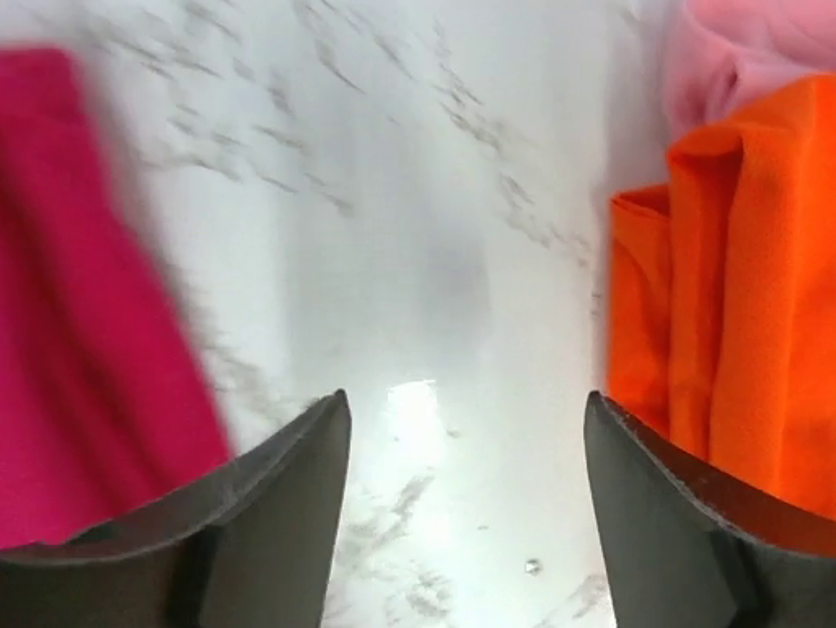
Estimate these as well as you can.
Measured from the fingertips, the pink cloth seen at (x=87, y=416) is 93 mm away.
The off-center distance of the orange cloth seen at (x=804, y=283) from the gripper centerline is 93 mm to the right.
The remaining forward travel before the fingers are even with the orange cloth seen at (x=804, y=283) is 40 mm.
